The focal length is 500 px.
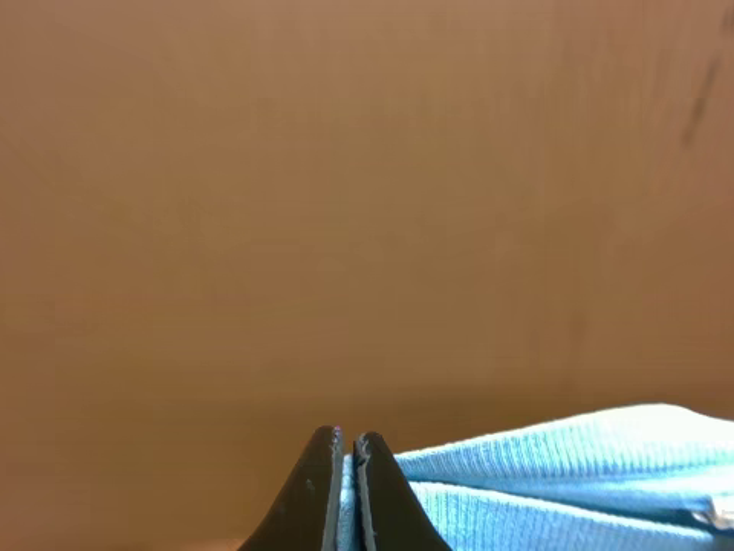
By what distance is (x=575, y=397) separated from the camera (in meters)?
0.683

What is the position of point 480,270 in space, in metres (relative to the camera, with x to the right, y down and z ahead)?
(0.119, -0.006, 0.527)

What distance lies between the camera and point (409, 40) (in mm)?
388

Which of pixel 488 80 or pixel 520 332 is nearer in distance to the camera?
pixel 488 80

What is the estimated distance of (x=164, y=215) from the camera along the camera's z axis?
16.34 inches

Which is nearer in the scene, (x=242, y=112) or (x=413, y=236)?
(x=242, y=112)

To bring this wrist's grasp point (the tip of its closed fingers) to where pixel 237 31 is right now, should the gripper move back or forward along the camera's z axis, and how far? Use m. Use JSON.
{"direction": "forward", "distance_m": 0.263}

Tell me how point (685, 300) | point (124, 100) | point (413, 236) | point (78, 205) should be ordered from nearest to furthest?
point (124, 100) → point (78, 205) → point (413, 236) → point (685, 300)

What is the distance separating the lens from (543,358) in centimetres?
62.6

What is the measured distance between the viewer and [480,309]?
557mm

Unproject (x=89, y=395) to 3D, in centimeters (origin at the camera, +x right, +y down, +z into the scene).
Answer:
(-28.5, 12.3, 49.7)

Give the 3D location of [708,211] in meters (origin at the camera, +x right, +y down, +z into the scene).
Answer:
(0.378, -0.070, 0.557)

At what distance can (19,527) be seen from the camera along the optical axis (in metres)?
0.581

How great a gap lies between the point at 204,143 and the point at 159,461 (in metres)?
0.387

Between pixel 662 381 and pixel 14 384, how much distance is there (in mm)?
803

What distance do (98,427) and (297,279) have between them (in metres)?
0.278

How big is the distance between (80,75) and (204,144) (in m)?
0.097

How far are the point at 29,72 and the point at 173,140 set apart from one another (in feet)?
0.343

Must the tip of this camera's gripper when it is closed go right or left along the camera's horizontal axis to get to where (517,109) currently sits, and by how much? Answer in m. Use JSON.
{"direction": "right", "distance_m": 0.136}

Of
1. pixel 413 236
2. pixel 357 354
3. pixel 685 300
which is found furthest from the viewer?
pixel 685 300

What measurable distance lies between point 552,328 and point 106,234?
0.491m

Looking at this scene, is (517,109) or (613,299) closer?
(517,109)

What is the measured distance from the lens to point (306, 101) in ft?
1.291

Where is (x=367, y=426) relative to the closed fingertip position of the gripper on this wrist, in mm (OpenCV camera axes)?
(5, 152, 520)

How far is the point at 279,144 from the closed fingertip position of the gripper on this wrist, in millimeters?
349

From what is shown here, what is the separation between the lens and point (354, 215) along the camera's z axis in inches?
17.99

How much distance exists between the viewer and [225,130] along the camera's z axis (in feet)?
1.284
